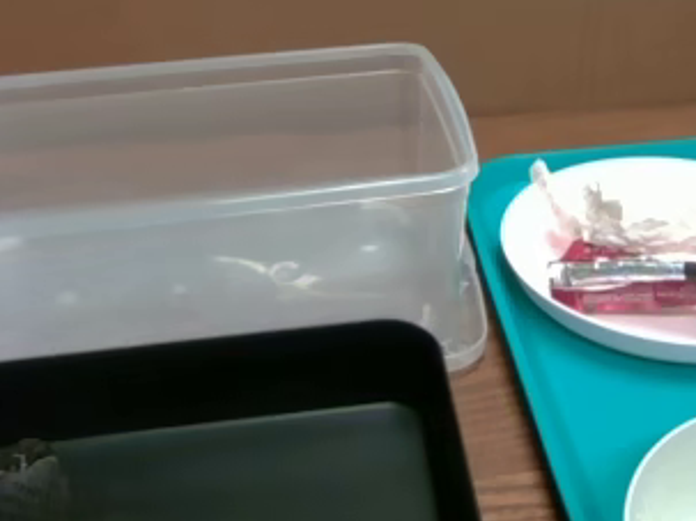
Of point column 389, row 131 and point column 196, row 205, the shallower in depth is point column 196, row 205.
In the real scene, point column 180, row 157 and point column 389, row 131 are separated by 5.1 inches, point to point.
Point column 136, row 469 lies at a distance from point column 196, row 205 of about 4.5 inches.
The vector from point column 191, row 441 to point column 67, row 230 has a length of 4.1 inches.
The z-distance from the camera to point column 191, row 441 is 13.1 inches.
